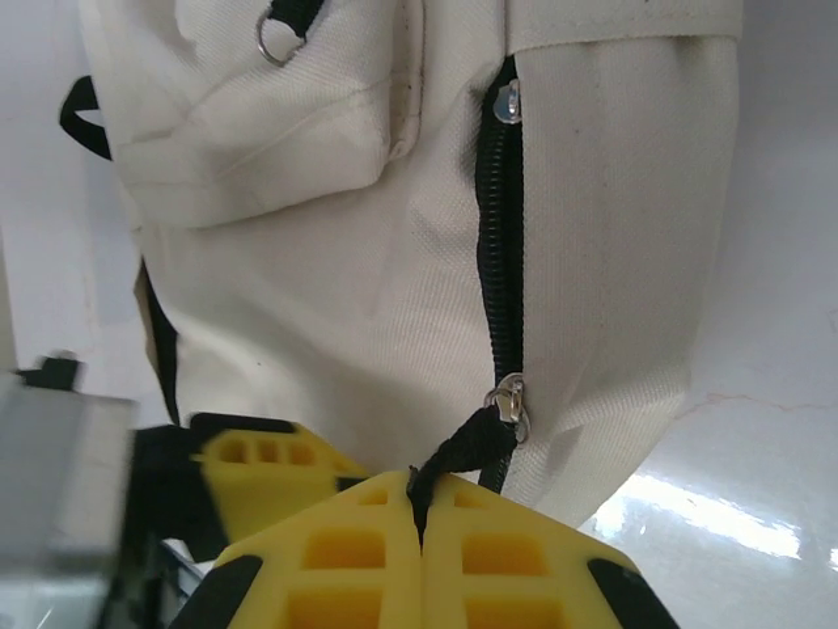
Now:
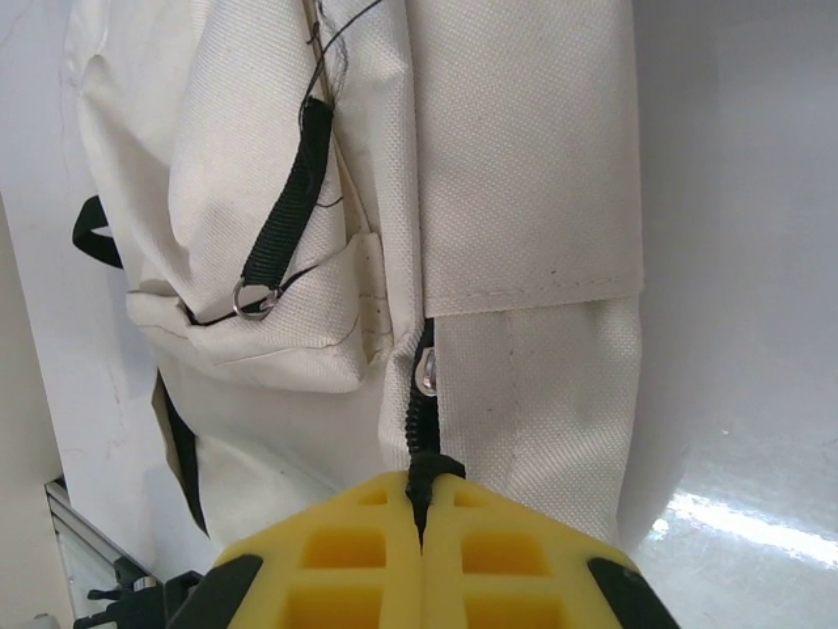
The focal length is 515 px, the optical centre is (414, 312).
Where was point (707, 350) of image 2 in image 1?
[731, 211]
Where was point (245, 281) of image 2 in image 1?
[270, 13]
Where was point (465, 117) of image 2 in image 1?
out of view
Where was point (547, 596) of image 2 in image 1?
on the gripper
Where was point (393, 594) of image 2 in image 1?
on the gripper
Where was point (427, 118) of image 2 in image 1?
out of view
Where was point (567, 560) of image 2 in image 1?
on the gripper
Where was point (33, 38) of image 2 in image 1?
out of view
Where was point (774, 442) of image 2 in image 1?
[789, 308]
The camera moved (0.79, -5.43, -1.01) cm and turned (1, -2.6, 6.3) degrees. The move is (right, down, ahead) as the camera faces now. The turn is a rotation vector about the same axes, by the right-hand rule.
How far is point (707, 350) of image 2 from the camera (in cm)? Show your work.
Same point in image 1: (731, 211)
Lens distortion: small
With the camera's turn undone = (731, 211) rotated by (-1, 2.6, -6.3) degrees = (750, 181)
Parallax in y = 181 - 350 = -169 px
Pixels from centre = 181 - 312 = -131 px
Depth = (focal length · move down - pixels from centre · move ahead) / parallax = (515 · (-5.43) - (-131) · (-1.01)) / (-169) = (-2796.45 - 132.31) / (-169) = -2928.76 / (-169) = 17.3 cm
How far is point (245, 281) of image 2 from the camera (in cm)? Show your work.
Same point in image 1: (270, 13)
Lens distortion: small
With the camera's turn undone = (270, 13) rotated by (-1, 2.6, -6.3) degrees = (266, 44)
Parallax in y = 44 - 281 = -237 px
Pixels from centre = 44 - 312 = -268 px
Depth = (focal length · move down - pixels from centre · move ahead) / parallax = (515 · (-5.43) - (-268) · (-1.01)) / (-237) = (-2796.45 - 270.68) / (-237) = -3067.13 / (-237) = 12.9 cm
